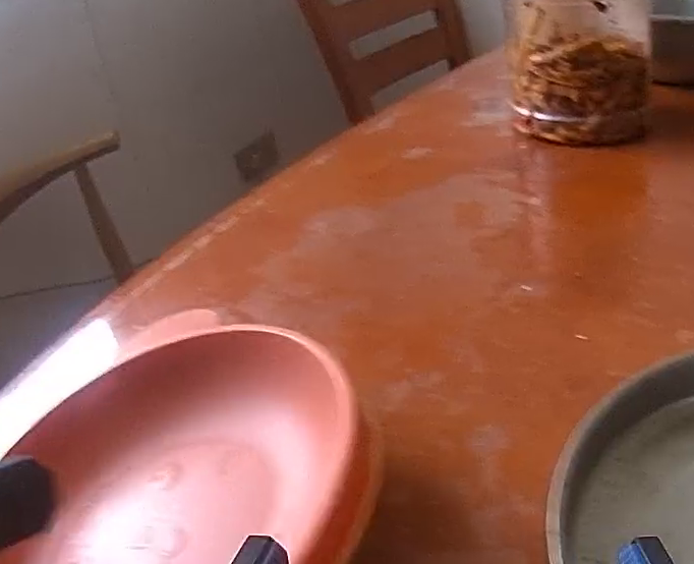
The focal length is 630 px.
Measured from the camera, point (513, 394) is 0.21 m away.
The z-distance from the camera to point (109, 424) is 0.22 m.
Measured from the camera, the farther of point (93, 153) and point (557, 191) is point (93, 153).
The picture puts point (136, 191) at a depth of 1.10 m.
